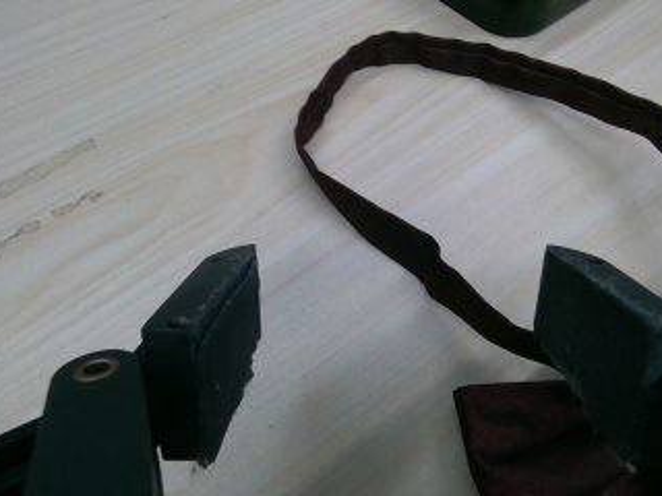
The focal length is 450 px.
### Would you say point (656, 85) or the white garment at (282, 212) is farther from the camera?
Not in frame.

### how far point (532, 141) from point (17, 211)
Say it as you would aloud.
Nineteen centimetres.

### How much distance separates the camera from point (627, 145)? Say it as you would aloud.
Sixteen centimetres.

